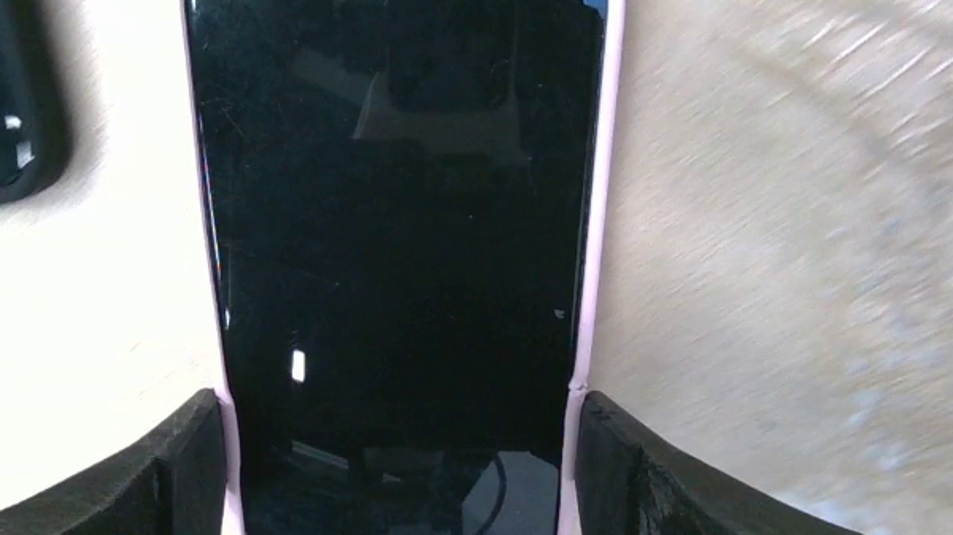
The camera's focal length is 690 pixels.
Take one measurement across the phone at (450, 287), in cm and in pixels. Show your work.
Real size: about 7.6 cm
Edge pixels: (215, 287), (596, 287)
Size in the image = 596 - 215 = 381 px
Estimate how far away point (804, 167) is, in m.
0.128
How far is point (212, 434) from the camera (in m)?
0.126
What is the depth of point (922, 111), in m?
0.122
